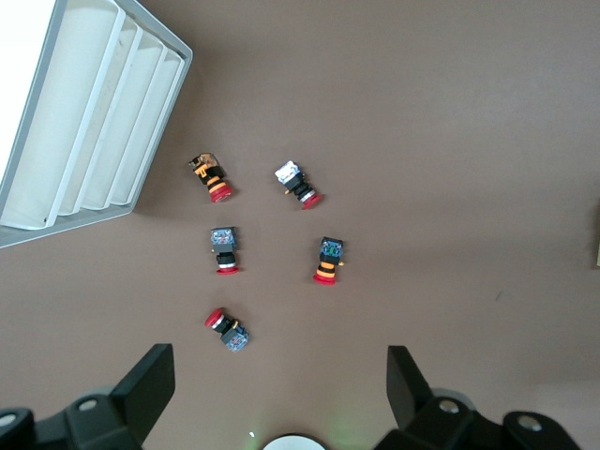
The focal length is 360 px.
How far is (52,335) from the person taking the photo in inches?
26.56

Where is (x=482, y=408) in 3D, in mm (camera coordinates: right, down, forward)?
(333, 333, 668)

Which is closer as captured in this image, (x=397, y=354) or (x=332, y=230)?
(x=397, y=354)

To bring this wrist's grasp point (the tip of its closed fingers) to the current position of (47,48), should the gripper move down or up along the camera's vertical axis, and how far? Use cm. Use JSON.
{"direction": "up", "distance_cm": 21.8}

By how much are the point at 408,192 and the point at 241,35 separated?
36.7 cm

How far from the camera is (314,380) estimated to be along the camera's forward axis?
67.1cm

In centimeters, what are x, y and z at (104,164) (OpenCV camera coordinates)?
(-27.0, -8.8, 49.1)

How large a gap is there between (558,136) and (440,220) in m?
0.227

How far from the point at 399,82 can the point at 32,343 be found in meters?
0.807

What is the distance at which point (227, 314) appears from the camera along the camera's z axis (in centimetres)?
65.3

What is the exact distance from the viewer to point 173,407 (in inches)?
27.27

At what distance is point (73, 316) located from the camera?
66.6 cm

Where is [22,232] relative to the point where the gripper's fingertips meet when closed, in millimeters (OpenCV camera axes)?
(-293, -59, 224)

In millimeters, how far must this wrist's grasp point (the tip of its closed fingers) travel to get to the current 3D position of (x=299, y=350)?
521

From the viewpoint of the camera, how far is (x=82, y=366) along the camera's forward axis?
0.684 metres

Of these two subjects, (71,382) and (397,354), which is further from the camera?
(71,382)

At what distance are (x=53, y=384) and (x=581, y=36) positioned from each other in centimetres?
109.0

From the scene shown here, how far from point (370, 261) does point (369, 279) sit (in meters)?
0.034

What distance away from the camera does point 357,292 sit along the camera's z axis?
2.089 ft

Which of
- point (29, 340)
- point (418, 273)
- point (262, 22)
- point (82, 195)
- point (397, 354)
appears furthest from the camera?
point (29, 340)

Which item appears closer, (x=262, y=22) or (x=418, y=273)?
(x=262, y=22)

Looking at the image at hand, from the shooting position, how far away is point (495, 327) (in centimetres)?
63.9

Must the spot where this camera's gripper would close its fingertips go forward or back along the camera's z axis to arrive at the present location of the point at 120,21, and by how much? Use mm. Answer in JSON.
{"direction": "forward", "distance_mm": 208}

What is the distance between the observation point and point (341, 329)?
651 millimetres

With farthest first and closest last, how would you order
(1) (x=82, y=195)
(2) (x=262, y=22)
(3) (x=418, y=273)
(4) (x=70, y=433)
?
(3) (x=418, y=273) > (2) (x=262, y=22) > (1) (x=82, y=195) > (4) (x=70, y=433)

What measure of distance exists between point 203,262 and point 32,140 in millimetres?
336

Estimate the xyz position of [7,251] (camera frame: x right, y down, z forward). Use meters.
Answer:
(-0.533, 0.041, 0.648)
